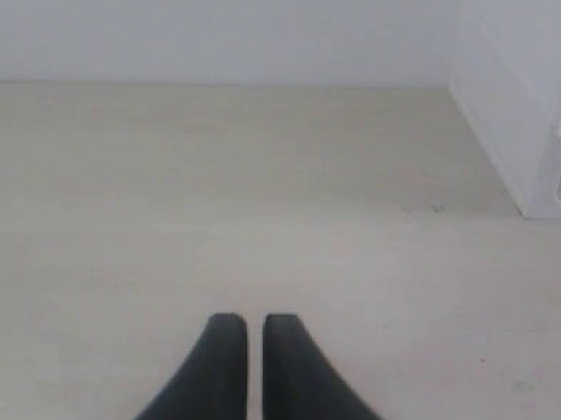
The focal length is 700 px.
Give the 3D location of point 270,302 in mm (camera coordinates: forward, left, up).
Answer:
(402, 6, -54)

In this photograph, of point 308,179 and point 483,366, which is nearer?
point 483,366

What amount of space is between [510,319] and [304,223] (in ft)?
0.472

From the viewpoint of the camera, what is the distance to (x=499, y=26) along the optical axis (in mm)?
527

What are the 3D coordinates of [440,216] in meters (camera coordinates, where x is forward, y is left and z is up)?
(0.483, -0.110, -0.004)

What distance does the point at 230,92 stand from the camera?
0.644m

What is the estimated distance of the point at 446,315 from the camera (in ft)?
1.310

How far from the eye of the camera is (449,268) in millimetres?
435

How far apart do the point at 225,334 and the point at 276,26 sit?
1.768 feet

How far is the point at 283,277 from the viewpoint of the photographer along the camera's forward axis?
42.2 cm

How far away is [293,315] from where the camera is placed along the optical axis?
39.3 cm

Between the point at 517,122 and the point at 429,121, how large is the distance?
0.112 m

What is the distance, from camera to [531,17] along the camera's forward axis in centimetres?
47.0

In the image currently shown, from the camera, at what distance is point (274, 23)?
0.611 meters

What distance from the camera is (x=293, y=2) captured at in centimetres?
60.0

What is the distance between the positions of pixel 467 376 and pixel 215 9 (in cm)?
38.4

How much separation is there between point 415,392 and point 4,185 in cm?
32.3

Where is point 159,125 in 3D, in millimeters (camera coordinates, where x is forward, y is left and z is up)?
(587, 102, 72)

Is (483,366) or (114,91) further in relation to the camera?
(114,91)

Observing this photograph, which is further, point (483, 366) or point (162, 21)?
point (162, 21)

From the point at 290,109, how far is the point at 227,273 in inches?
9.17
